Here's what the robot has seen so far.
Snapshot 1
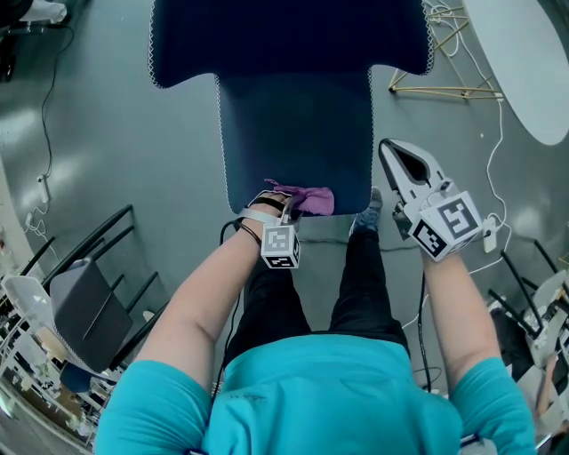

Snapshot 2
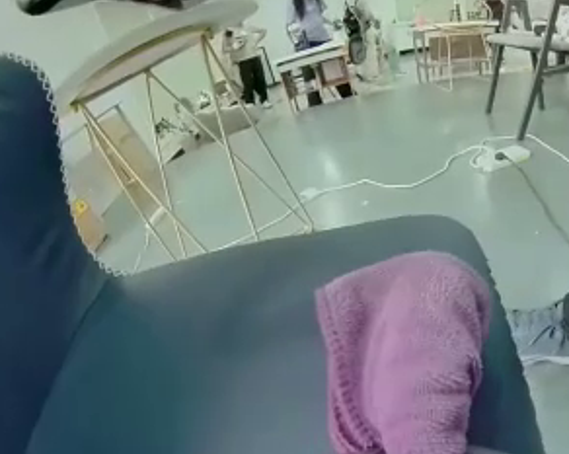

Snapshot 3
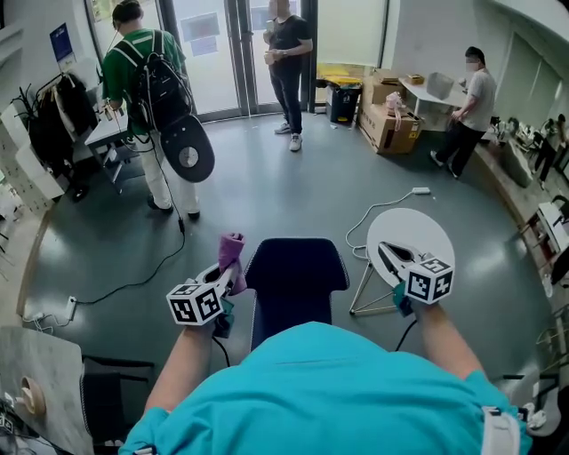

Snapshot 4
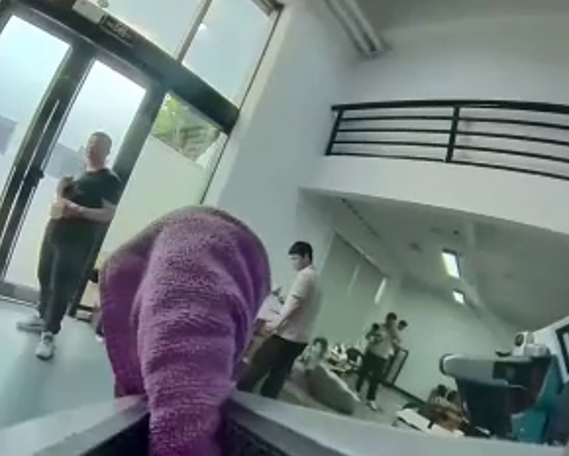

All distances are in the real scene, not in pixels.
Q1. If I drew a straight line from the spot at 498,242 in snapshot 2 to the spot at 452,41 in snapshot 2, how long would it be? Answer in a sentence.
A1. The distance separating the spot at 498,242 in snapshot 2 and the spot at 452,41 in snapshot 2 is roughly 248.2 cm.

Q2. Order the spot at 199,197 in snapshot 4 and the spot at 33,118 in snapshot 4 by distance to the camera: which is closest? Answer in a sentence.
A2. Between the spot at 199,197 in snapshot 4 and the spot at 33,118 in snapshot 4, the one that comes first in depth is the spot at 33,118 in snapshot 4.

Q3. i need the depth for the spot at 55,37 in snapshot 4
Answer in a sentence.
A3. The spot at 55,37 in snapshot 4 lies at roughly 172.6 cm from the camera.

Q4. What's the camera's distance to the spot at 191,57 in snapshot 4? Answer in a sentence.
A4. The estimated depth of the spot at 191,57 in snapshot 4 from the camera is 277.7 cm.

